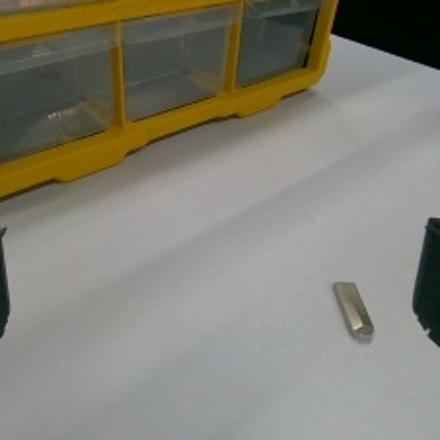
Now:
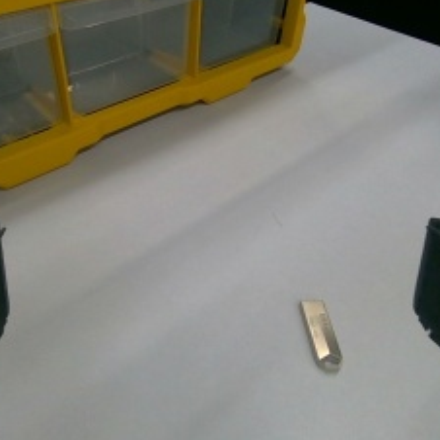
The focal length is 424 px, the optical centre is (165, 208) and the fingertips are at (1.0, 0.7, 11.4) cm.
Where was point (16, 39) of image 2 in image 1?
[86, 49]
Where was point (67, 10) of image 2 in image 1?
[129, 27]
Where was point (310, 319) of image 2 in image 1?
[344, 298]
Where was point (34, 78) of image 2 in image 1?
[89, 89]
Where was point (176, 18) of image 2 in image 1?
[216, 40]
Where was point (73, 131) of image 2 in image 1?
[123, 134]
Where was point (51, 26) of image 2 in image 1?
[115, 40]
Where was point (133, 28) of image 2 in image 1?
[175, 49]
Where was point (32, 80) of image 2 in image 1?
[86, 91]
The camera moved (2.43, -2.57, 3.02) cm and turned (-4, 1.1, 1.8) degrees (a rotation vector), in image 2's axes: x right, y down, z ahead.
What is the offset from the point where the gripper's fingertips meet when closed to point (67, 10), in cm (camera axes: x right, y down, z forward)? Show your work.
Same point in image 1: (129, 27)
Lens distortion: small
Corrected for the turn = (129, 27) rotated by (4, -1.1, -1.8) degrees = (113, -8)
Parallax in x = 113 - 67 = 46 px
Pixels from centre = 113 - 165 = -52 px
Depth = (focal length * move right - pixels from centre * move ahead) / parallax = (424 * 2.43 - (-52) * 3.02) / 46 = (1030.32 - (-157.04)) / 46 = 1187.36 / 46 = 25.8 cm
Right of the camera: about -6.1 cm
Down from the camera: about -12.2 cm
From the fingertips = (right, down, depth) - fingertips = (-6.1, -12.2, 25.8) - (1.0, 0.7, 11.4) = (-7.1, -12.9, 14.4) cm
If I closed now, would that point be between the fingertips? no
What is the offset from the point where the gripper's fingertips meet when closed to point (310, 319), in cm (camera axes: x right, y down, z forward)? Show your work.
Same point in image 1: (344, 298)
Lens distortion: small
Corrected for the turn = (344, 298) rotated by (4, -1.1, -1.8) degrees = (335, 261)
Parallax in y = 261 - 319 = -58 px
Pixels from centre = 261 - 208 = 53 px
Depth = (focal length * move down - pixels from centre * move ahead) / parallax = (424 * (-2.57) - 53 * 3.02) / (-58) = (-1089.68 - 160.06) / (-58) = -1249.74 / (-58) = 21.5 cm
Right of the camera = (x - centre x) * depth / focal length = (310 - 165) * 21.5 / 424 = 7.4 cm
Down from the camera = (y - centre y) * depth / focal length = (319 - 208) * 21.5 / 424 = 5.6 cm
From the fingertips = (right, down, depth) - fingertips = (7.4, 5.6, 21.5) - (1.0, 0.7, 11.4) = (6.4, 4.9, 10.1) cm
If I closed now, would that point be between the fingertips? no
